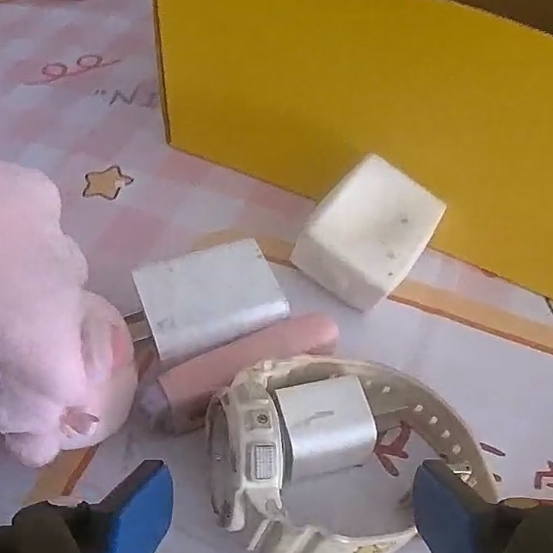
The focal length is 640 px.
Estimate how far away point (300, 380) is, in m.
0.215
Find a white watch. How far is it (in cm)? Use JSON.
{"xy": [245, 429], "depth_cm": 17.7}
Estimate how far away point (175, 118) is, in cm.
30.9
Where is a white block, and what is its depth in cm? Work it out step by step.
Position in the image: (364, 239)
Edge pixels: (327, 289), (407, 177)
Span in the image = sqrt((407 - 327)^2 + (289 - 177)^2) = 138 px
Actual span ≈ 5.7 cm
Distance = focal length * actual span / span in the image = 640 * 5.7 / 138 = 26.4 cm
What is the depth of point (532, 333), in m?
0.260
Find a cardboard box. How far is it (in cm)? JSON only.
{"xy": [345, 14], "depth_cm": 22.1}
